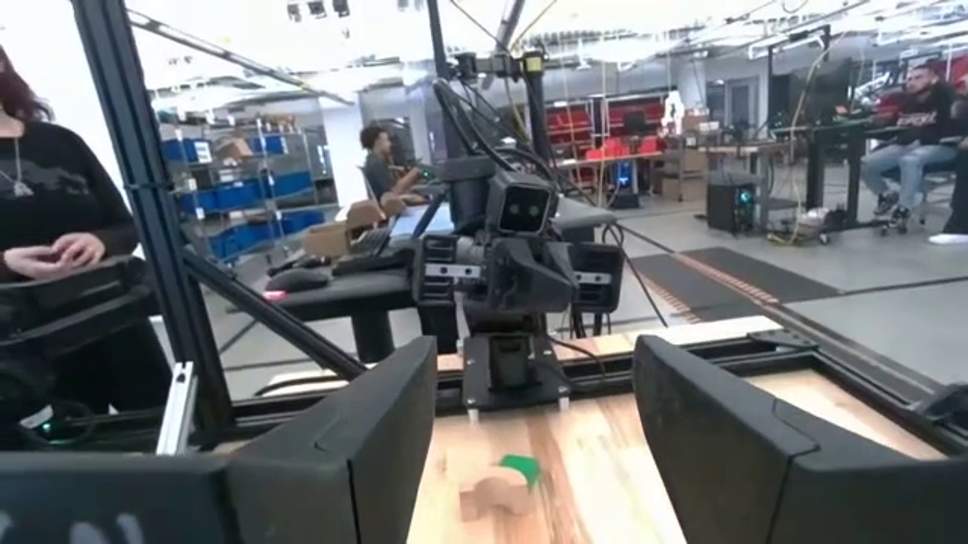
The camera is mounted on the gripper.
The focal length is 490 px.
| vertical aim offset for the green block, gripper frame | Down: 280 mm |
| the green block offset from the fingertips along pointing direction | 280 mm |
